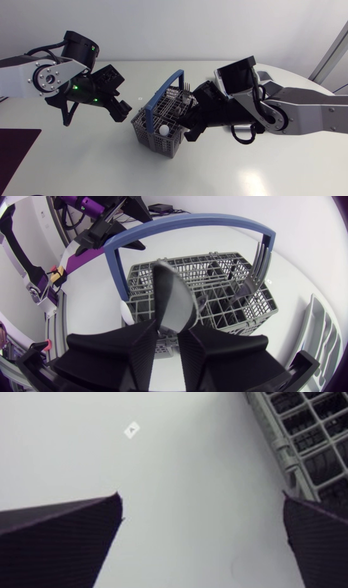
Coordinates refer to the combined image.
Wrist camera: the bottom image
camera-to-point at (218, 459) distance - 0.283 m
the point at (308, 571) depth (from camera) - 0.085 m
the point at (118, 444) camera depth - 0.336 m
d_depth(the point at (268, 482), the point at (318, 516)) - 0.183 m
the point at (270, 458) camera range - 0.263 m
distance between the point at (318, 516) and the point at (308, 571) - 0.022 m
estimated depth of the point at (65, 549) - 0.074 m
